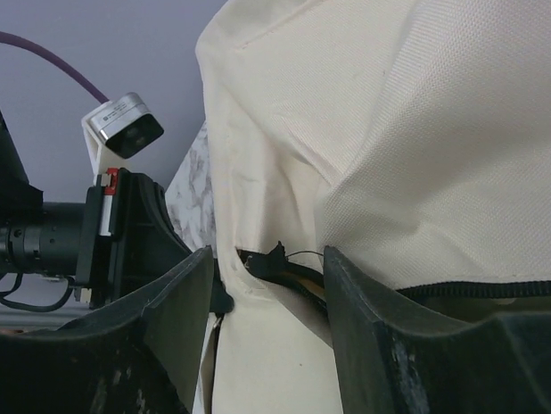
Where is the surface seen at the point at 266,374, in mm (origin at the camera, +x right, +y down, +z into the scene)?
(-6, 111, 230)

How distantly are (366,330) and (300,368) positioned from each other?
6.24 inches

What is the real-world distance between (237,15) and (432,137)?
0.17 m

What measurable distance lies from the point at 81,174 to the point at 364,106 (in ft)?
1.64

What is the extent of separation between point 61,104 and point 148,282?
33.4cm

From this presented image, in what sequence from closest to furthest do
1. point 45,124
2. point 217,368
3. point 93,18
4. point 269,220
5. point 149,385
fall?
1. point 149,385
2. point 269,220
3. point 217,368
4. point 93,18
5. point 45,124

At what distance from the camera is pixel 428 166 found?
0.13m

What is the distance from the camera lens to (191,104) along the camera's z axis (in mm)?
501

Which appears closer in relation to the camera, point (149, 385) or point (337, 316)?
point (149, 385)

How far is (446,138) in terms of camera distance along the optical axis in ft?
0.41

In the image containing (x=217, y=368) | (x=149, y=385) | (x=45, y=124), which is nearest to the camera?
(x=149, y=385)

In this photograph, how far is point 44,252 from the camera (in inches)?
9.75

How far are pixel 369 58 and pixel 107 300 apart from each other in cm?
22.6

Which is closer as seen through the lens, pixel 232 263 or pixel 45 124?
pixel 232 263

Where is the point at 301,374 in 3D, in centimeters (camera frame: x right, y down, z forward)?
(1.6, 10.0, 20.7)

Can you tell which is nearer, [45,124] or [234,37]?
[234,37]

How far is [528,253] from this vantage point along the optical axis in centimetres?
11.2

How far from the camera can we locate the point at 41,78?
432 millimetres

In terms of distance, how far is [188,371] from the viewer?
101 mm

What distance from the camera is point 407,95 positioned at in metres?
0.12

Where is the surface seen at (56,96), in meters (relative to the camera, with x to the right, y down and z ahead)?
(-0.282, -0.142, 0.451)

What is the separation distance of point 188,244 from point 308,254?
26.8 cm

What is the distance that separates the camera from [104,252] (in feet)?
0.81
